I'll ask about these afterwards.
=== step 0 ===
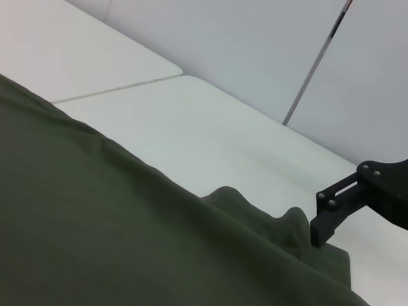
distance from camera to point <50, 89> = 61.0 centimetres
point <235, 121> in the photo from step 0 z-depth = 78.3 centimetres
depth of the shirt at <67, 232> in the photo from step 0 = 39.8 centimetres
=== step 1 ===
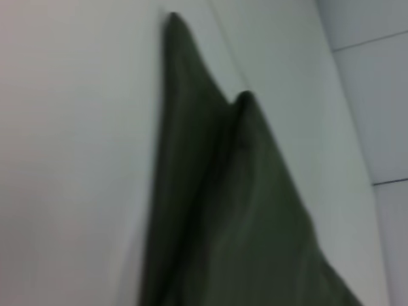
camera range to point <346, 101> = 109.3 centimetres
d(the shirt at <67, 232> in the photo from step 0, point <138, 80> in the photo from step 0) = 40.1 centimetres
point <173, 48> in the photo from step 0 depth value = 91.3 centimetres
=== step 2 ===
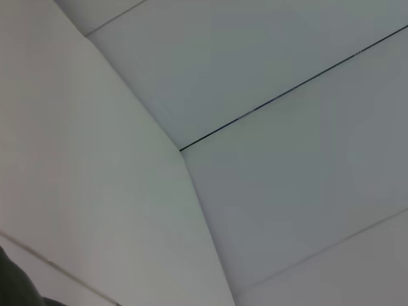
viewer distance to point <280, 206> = 107.4 centimetres
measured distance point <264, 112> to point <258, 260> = 35.8 centimetres
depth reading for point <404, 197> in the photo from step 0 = 36.8 centimetres
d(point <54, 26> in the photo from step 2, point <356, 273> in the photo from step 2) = 66.5 centimetres
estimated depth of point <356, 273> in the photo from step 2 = 94.0 centimetres
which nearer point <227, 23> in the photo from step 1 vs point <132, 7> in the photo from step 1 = point <132, 7> in the photo from step 1
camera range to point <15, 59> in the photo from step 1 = 16.5 centimetres
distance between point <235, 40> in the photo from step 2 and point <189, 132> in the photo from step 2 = 25.6 centimetres
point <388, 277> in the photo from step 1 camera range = 109.5 centimetres
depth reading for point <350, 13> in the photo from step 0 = 78.4 centimetres
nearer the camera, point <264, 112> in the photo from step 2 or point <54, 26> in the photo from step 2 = point <54, 26> in the photo from step 2
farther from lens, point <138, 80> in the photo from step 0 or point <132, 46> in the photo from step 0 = point <132, 46> in the photo from step 0
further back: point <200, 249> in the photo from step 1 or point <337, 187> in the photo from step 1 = point <337, 187> in the photo from step 1
